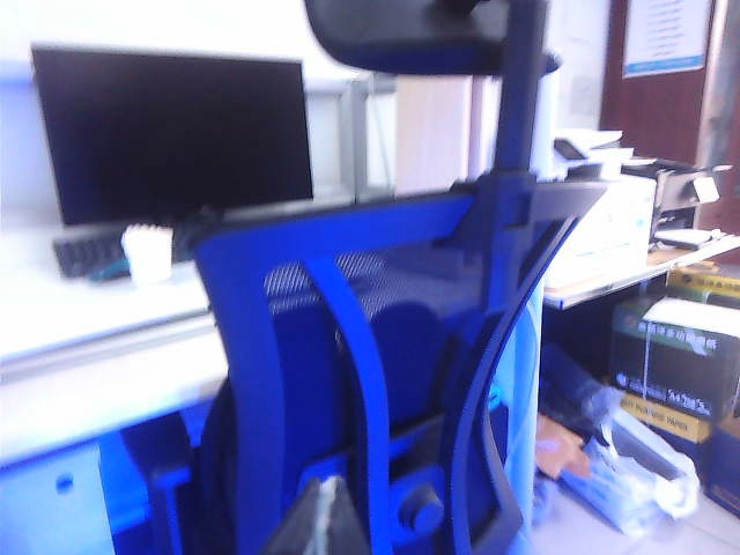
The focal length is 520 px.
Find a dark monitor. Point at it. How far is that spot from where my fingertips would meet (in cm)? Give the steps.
Where the fingertips would meet: pixel (328, 489), depth ≈ 9.5 cm
Dark monitor: pixel (174, 132), depth ≈ 103.4 cm
Ahead = object depth - fingertip depth = 103.4 - 9.5 = 93.9 cm
Right of the fingertips ≈ -39.4 cm
Down from the fingertips ≈ -32.5 cm
Straight-line distance = sqrt(ahead^2 + right^2 + down^2) = sqrt(93.9^2 + (-39.4)^2 + (-32.5)^2) = 106.9 cm
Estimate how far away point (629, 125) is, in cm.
202.1
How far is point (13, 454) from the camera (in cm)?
56.0
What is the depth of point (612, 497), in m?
1.332
